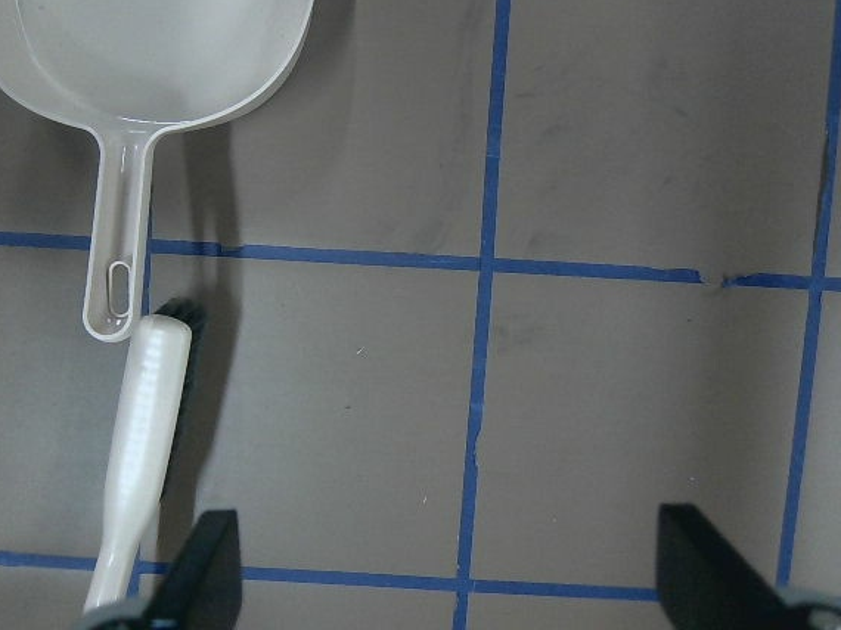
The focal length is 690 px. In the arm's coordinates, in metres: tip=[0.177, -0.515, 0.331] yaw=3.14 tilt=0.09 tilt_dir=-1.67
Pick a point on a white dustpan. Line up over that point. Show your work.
White dustpan: at (135, 33)
Spot straight below the gripper: (413, 352)
Offset right in the picture ≈ -0.187 m
Offset up in the picture ≈ 0.228 m
Picture right, in the arm's axes = (cos(yaw), sin(yaw)) = (cos(3.14), sin(3.14)) = (-1.000, 0.002)
Picture up, in the arm's axes = (-sin(yaw), cos(yaw)) = (-0.002, -1.000)
Move = offset right * picture right + offset up * picture up = -0.187 * (-1.000, 0.002) + 0.228 * (-0.002, -1.000) = (0.187, -0.228) m
Goal = tip + move = (0.177, -0.515) + (0.187, -0.228) = (0.364, -0.743) m
Length of the move = sqrt(0.187^2 + (-0.228)^2) = 0.295 m
Lined up to begin with (within 0.02 m)? 0.295 >= 0.02, so no
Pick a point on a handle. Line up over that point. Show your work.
Handle: at (121, 205)
Spot straight below the gripper: (413, 352)
Offset right in the picture ≈ -0.174 m
Offset up in the picture ≈ 0.103 m
Picture right, in the arm's axes = (cos(yaw), sin(yaw)) = (cos(3.14), sin(3.14)) = (-1.000, 0.002)
Picture up, in the arm's axes = (-sin(yaw), cos(yaw)) = (-0.002, -1.000)
Move = offset right * picture right + offset up * picture up = -0.174 * (-1.000, 0.002) + 0.103 * (-0.002, -1.000) = (0.174, -0.103) m
Goal = tip + move = (0.177, -0.515) + (0.174, -0.103) = (0.351, -0.618) m
Length of the move = sqrt(0.174^2 + (-0.103)^2) = 0.202 m
Lined up to begin with (within 0.02 m)? 0.202 >= 0.02, so no
